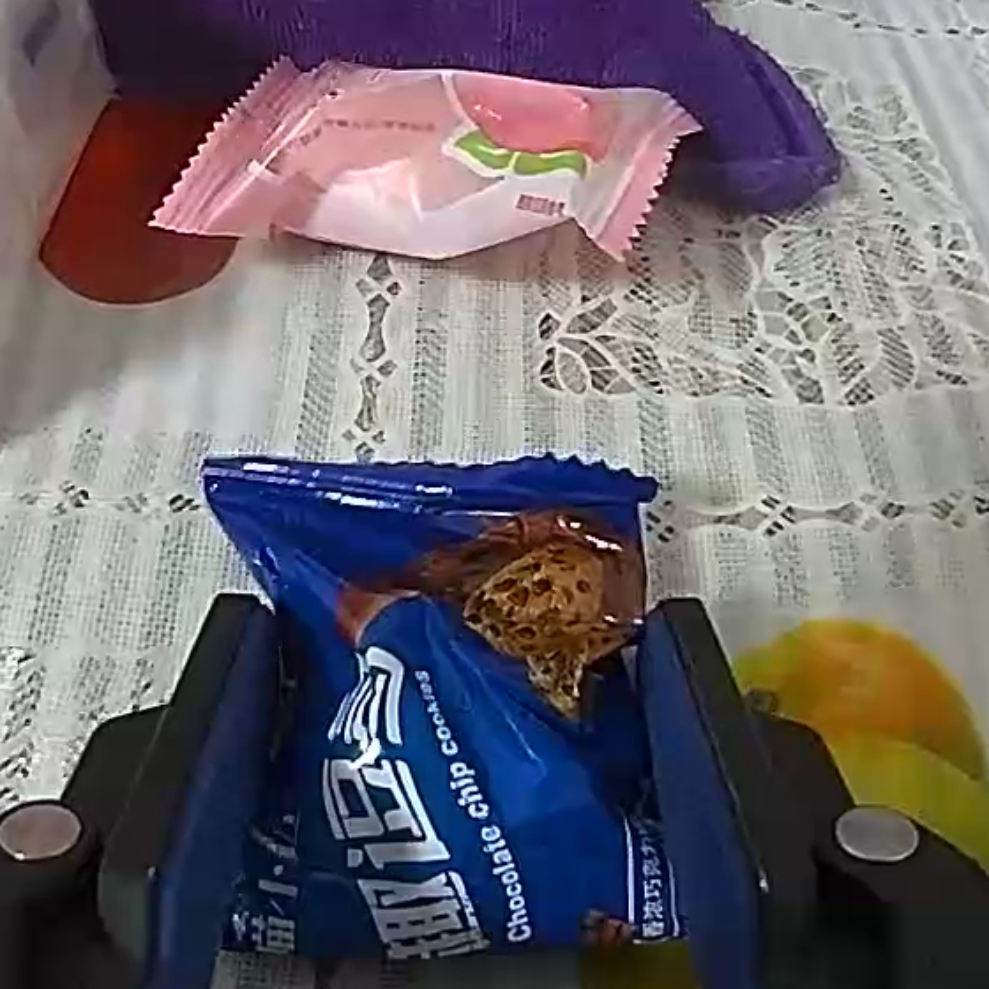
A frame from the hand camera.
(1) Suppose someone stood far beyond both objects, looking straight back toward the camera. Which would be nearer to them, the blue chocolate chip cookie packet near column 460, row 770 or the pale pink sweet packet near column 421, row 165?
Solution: The pale pink sweet packet.
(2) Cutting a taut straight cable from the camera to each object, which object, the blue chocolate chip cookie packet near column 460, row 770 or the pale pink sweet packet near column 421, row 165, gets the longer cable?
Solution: The pale pink sweet packet.
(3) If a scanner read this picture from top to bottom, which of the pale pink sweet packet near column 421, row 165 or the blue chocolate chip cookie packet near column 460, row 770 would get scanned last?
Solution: The blue chocolate chip cookie packet.
